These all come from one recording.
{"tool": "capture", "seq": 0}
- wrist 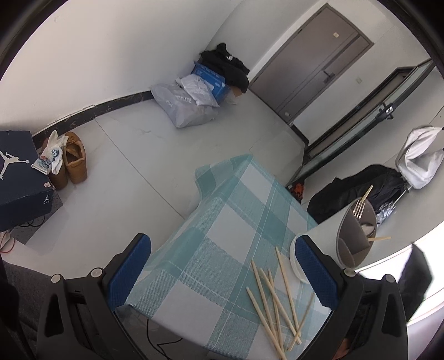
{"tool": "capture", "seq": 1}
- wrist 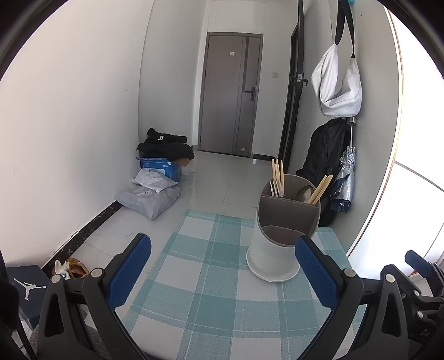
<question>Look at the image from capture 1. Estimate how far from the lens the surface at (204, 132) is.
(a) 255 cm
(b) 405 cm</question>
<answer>a</answer>
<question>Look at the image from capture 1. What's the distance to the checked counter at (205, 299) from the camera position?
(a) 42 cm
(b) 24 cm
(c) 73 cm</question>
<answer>b</answer>
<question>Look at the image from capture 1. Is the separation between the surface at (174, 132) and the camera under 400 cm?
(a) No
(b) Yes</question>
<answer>b</answer>
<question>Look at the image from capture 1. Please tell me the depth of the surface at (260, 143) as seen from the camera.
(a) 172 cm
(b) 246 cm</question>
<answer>b</answer>
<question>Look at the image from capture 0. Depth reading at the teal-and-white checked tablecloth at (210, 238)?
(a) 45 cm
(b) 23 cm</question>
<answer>b</answer>
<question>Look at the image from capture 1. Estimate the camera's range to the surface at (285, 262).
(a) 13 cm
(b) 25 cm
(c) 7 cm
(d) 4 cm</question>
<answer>b</answer>
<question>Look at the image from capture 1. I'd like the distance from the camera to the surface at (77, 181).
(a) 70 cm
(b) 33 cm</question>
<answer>a</answer>
